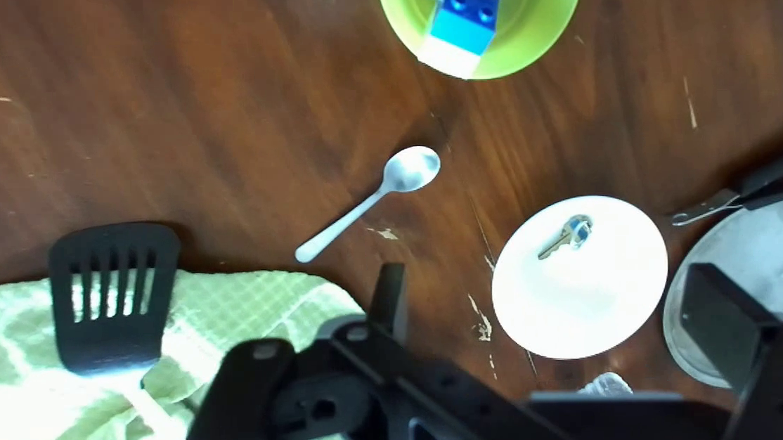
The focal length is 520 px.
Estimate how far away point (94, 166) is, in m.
0.35
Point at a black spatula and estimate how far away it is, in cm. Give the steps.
Position in the image: (112, 342)
Endpoints: (56, 327), (163, 328)
Size in the image = √((163 - 56)² + (328 - 327)²) = 107 px
True size ≈ 6.9 cm
Distance = focal length · true size / size in the image = 520 · 6.9 / 107 = 33.5 cm
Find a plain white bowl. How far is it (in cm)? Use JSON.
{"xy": [579, 311], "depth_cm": 42.4}
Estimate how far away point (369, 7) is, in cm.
33.5
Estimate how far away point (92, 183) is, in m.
0.35
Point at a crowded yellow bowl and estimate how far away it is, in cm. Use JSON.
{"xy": [541, 30], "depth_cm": 32.2}
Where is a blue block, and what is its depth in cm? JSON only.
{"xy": [472, 0], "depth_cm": 27.8}
